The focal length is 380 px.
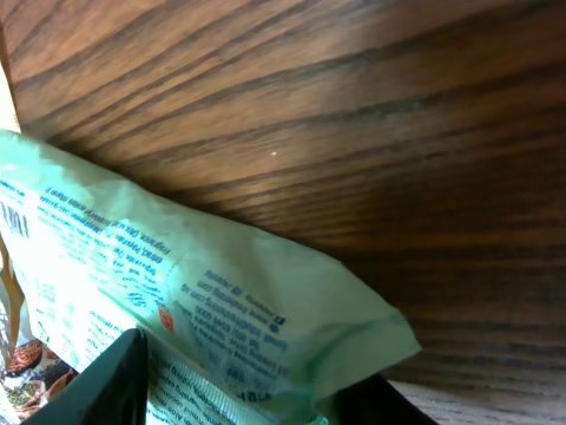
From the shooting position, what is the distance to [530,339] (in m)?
0.076

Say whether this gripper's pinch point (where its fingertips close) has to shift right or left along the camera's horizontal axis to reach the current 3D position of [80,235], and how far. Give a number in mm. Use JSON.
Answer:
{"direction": "left", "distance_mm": 42}

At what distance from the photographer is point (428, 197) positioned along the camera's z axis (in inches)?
2.91

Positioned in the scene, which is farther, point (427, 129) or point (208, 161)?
point (208, 161)

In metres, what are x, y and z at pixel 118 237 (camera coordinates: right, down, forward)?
(-0.040, 0.006, 0.089)

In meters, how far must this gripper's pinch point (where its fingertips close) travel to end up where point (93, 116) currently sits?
0.074

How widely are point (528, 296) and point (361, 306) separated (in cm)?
2.9

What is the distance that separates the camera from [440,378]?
0.286 ft

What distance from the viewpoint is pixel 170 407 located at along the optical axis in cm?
9.1

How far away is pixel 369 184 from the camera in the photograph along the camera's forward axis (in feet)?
0.254

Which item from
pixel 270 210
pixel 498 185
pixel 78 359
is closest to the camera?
pixel 498 185

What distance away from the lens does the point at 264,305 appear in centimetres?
7.7

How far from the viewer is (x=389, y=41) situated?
0.067m

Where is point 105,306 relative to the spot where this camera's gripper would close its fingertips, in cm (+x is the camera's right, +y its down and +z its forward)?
(-3.7, -1.0, 0.2)

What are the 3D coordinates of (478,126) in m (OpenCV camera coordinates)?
(0.032, -0.014, 0.067)

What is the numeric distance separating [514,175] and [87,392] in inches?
3.15

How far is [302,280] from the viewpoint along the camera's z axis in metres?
0.080

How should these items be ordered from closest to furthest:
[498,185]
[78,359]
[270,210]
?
1. [498,185]
2. [270,210]
3. [78,359]

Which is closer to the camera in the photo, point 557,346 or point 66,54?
point 557,346

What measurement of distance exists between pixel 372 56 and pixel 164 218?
57 mm

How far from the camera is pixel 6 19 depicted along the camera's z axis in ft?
0.331

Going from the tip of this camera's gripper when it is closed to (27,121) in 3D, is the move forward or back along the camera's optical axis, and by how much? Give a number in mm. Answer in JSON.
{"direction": "forward", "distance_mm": 19}

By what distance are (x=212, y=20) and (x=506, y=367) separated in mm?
91

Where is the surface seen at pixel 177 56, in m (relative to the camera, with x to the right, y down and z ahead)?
(-0.024, -0.035, 0.084)

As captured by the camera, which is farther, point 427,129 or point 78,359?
point 78,359

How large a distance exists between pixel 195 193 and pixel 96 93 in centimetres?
3.9
